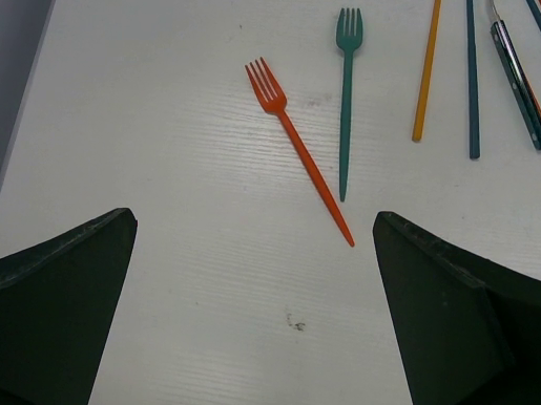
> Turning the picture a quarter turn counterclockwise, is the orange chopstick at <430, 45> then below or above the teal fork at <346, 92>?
above
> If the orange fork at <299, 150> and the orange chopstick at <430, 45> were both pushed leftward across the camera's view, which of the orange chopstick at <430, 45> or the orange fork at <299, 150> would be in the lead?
the orange fork
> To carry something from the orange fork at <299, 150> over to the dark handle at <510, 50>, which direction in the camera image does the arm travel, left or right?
right
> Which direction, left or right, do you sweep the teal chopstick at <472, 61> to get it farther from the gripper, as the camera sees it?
right
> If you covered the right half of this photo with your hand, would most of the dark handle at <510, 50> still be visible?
no
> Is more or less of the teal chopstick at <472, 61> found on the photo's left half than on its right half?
less
